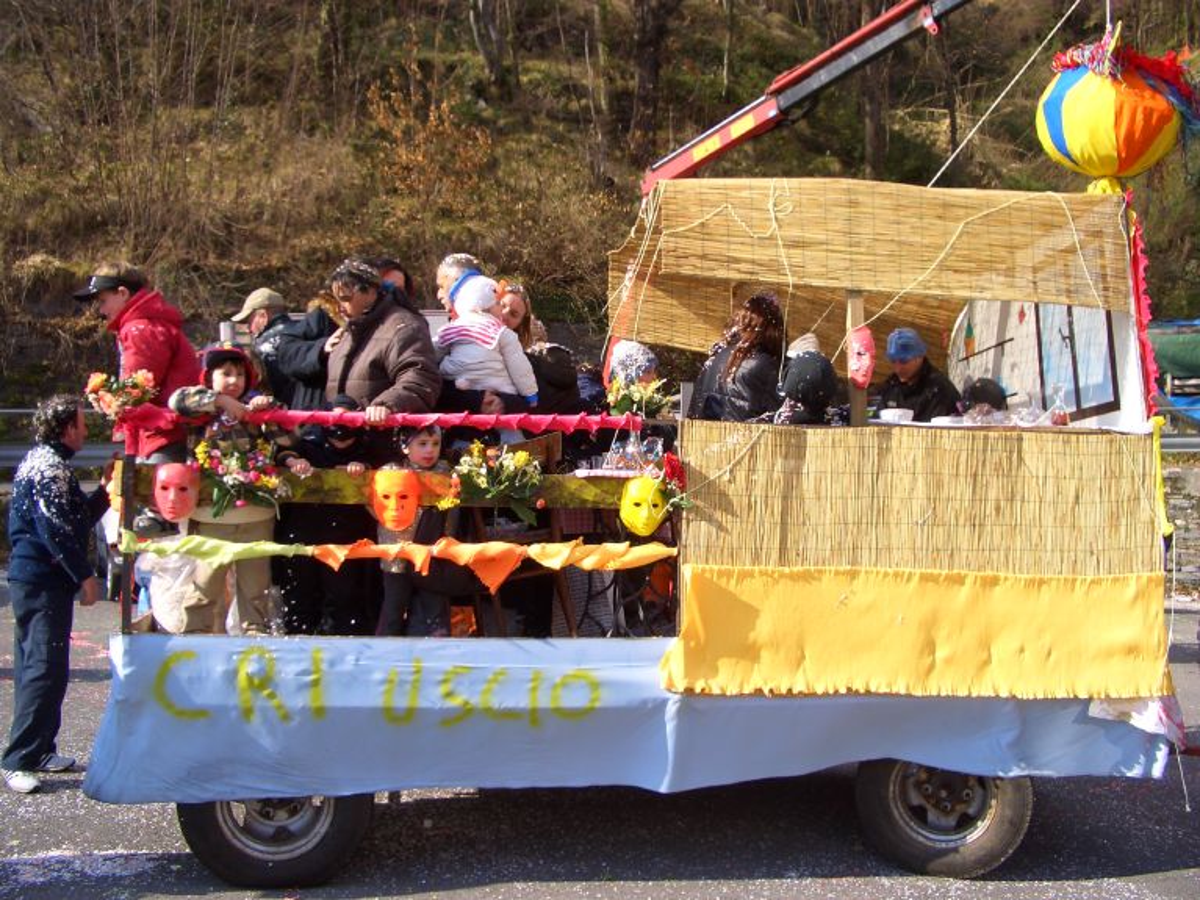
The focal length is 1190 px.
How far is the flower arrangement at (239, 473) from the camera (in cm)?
428.1
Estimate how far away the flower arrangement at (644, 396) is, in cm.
460.5
